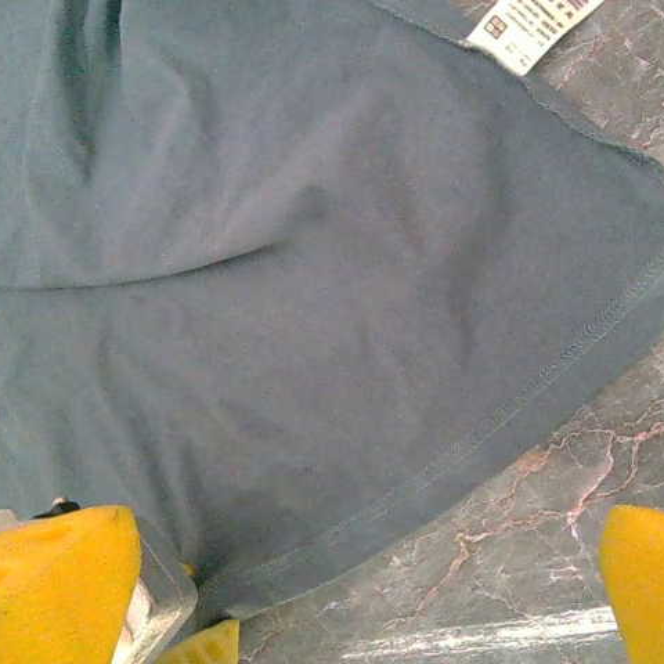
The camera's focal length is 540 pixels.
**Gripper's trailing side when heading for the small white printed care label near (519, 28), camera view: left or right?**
left

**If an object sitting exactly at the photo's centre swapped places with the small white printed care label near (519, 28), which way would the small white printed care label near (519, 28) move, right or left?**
left

